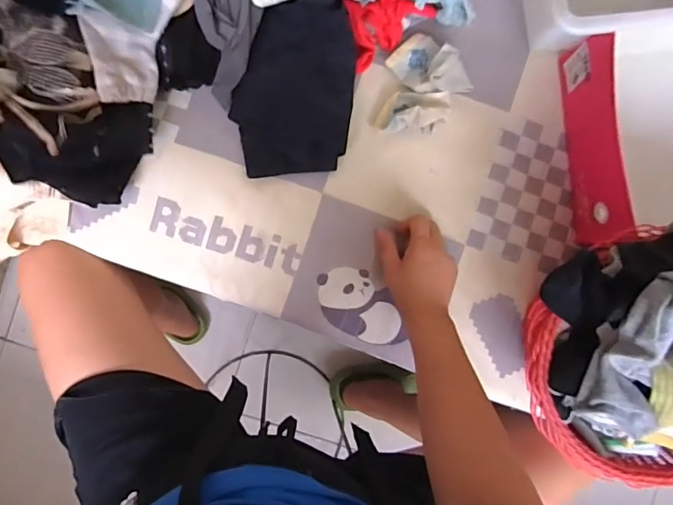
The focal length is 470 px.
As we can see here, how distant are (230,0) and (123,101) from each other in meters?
0.161

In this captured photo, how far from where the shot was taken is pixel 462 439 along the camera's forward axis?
1.430ft

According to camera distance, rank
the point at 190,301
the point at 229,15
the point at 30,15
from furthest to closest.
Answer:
the point at 190,301
the point at 229,15
the point at 30,15

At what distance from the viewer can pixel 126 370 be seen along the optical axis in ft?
1.730

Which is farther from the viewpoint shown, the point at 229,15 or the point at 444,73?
the point at 444,73

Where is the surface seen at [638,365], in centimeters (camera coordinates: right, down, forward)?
(28.9, 10.9, 47.5)

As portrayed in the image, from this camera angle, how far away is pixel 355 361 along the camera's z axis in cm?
101.9

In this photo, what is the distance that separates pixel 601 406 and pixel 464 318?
173 mm

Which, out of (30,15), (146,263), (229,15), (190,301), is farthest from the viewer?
(190,301)

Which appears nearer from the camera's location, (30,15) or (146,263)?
(30,15)

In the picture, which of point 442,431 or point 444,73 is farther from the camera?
point 444,73

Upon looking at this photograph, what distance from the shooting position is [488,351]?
1.988ft

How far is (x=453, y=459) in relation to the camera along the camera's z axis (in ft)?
1.401

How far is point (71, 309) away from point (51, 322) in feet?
0.088

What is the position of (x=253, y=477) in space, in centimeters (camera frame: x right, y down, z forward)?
(-7.7, 20.4, 41.5)

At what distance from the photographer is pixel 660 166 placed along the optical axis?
64.7 centimetres

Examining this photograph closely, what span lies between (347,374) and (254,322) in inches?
9.09

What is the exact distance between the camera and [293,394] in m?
1.006

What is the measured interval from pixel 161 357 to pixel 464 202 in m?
0.425

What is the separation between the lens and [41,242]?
541mm

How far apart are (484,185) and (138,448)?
512 millimetres

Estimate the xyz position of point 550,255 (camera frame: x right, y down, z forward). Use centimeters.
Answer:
(26.6, 0.3, 60.9)

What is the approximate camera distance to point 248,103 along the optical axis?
0.539m
